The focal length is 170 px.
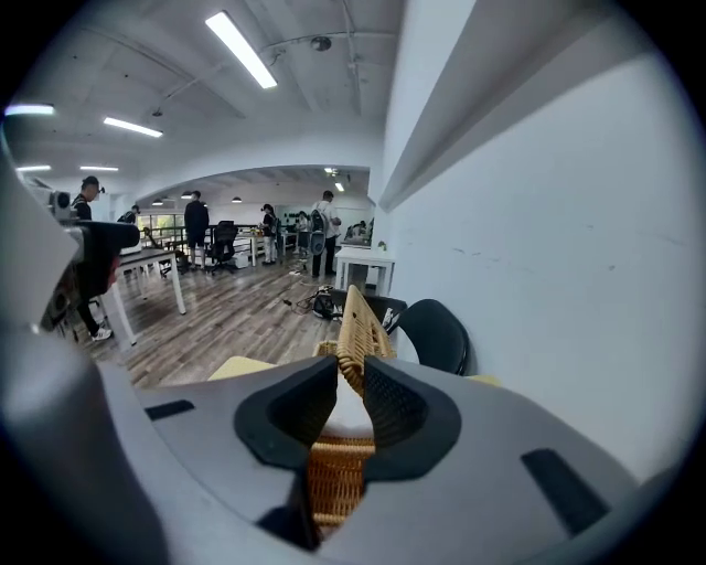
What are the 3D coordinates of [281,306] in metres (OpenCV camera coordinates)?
(-0.929, 0.353, 2.037)

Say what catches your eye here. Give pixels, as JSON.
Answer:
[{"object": "lid", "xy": [353, 320]}]

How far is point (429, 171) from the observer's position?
2.589ft

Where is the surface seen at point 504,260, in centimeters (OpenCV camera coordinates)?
(35.5, -4.2, 31.1)

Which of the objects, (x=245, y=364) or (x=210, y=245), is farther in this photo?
(x=210, y=245)

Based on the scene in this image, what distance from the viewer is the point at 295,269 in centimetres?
369.9

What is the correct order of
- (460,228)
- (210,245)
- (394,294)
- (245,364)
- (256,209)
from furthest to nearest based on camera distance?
(256,209)
(210,245)
(394,294)
(460,228)
(245,364)

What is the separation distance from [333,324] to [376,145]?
2.83 m

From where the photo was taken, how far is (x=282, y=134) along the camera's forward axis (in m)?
2.33

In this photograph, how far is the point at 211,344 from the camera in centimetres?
116.4

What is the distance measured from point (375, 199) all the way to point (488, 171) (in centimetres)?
244.2

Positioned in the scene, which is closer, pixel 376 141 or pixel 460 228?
pixel 460 228

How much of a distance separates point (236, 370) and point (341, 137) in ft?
10.79

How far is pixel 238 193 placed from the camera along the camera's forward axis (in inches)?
176.36

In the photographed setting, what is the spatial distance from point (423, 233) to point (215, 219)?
6478mm

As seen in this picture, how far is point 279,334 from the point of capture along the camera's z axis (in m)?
1.49

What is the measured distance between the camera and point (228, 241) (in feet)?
9.42

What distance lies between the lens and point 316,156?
243.0 cm
